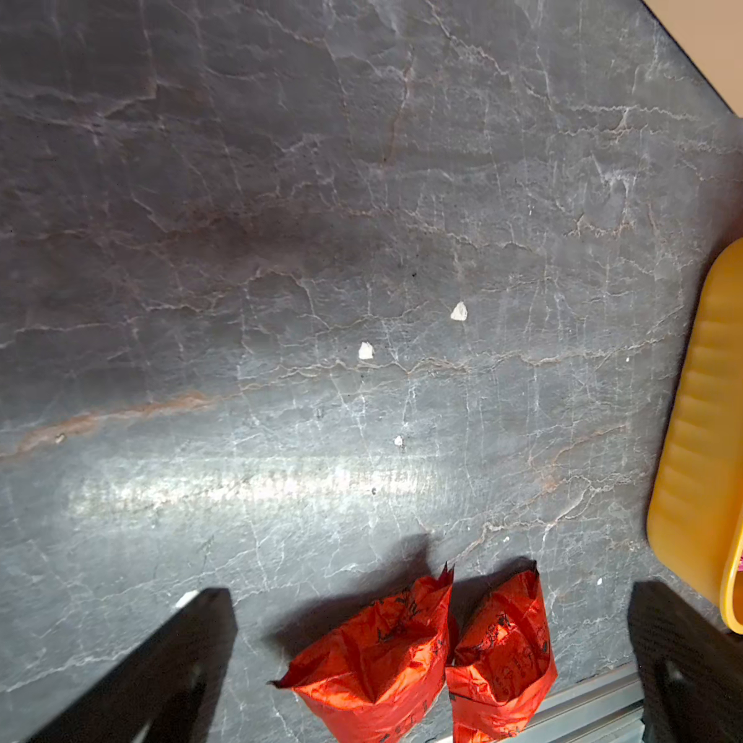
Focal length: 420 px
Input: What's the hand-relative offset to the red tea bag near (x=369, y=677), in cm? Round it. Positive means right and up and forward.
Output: -3, -10, 4
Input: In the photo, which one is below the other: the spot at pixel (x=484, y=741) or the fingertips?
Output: the spot at pixel (x=484, y=741)
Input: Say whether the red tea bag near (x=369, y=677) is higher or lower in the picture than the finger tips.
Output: lower
